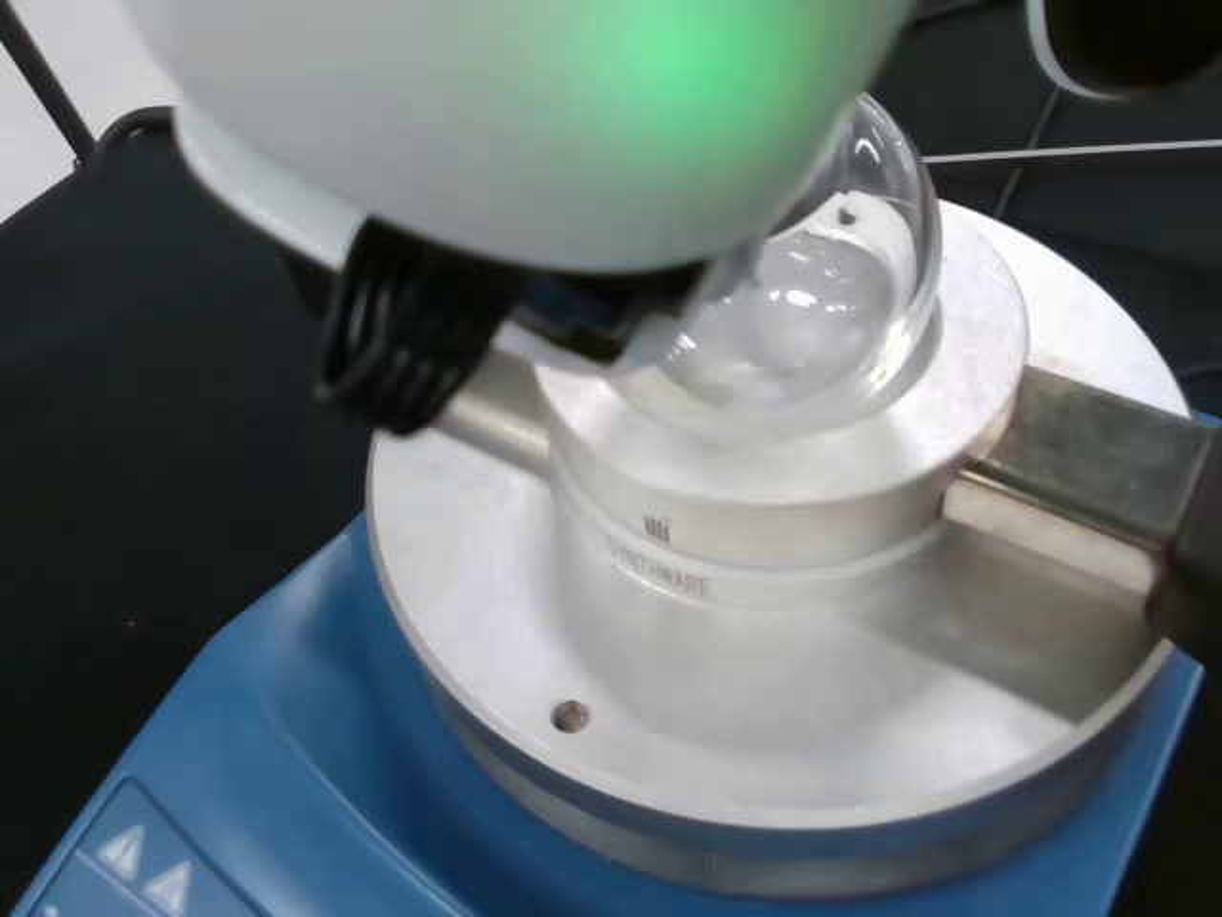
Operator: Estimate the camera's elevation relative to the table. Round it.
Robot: approximately 10 inches
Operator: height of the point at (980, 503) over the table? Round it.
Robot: approximately 4 inches
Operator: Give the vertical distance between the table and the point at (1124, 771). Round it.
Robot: approximately 2 inches
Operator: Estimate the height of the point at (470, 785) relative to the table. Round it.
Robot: approximately 2 inches
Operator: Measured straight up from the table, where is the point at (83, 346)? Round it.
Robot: approximately 0 inches
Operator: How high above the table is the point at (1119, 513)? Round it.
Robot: approximately 4 inches
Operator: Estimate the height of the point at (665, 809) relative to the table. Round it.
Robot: approximately 4 inches
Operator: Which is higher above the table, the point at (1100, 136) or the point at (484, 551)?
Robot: the point at (484, 551)
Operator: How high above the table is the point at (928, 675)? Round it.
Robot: approximately 4 inches
